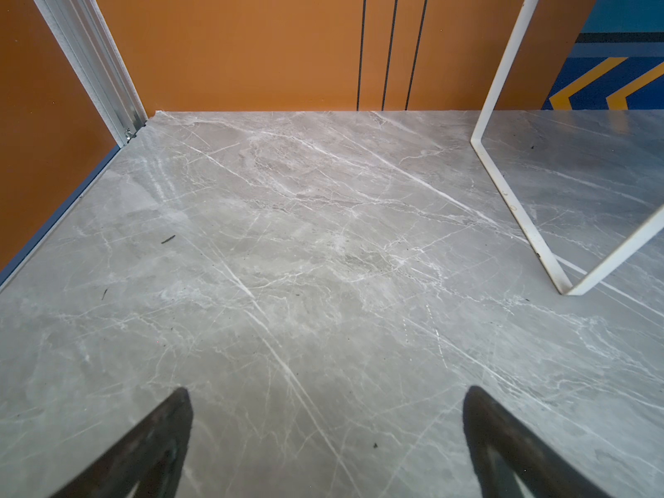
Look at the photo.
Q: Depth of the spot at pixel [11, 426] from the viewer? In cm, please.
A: Approximately 15.1 cm.
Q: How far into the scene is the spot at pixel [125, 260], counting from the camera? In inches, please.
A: 8.8 in or so.
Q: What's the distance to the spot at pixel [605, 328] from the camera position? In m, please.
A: Its depth is about 0.187 m.
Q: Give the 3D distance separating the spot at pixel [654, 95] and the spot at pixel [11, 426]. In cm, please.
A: That's roughly 75.2 cm.
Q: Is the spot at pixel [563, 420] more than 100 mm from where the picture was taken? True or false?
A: true
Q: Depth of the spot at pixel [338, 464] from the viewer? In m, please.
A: 0.142 m from the camera.
